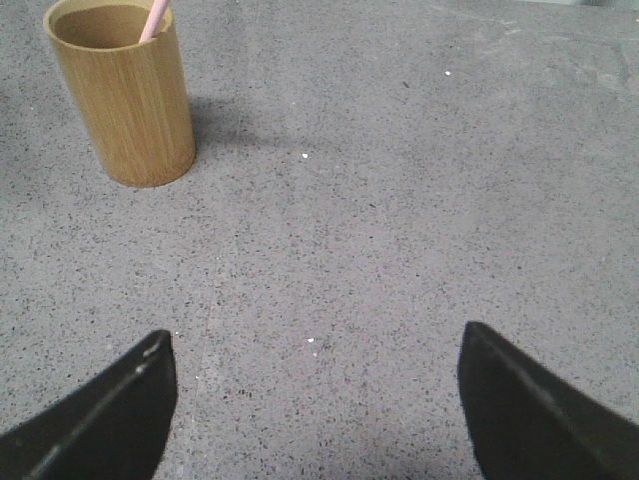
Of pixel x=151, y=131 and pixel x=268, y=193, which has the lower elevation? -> It's pixel x=268, y=193.
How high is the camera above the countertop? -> It's 12.5 in up.
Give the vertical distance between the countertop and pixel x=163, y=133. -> It's 2.1 in up.
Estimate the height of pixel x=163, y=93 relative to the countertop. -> Its height is 3.5 in.
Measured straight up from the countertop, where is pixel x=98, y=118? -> It's 2.9 in up.
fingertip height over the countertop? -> The tips are 8.1 in up.
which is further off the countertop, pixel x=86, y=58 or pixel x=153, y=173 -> Pixel x=86, y=58 is higher.
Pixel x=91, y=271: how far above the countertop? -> It's 0.0 in up.
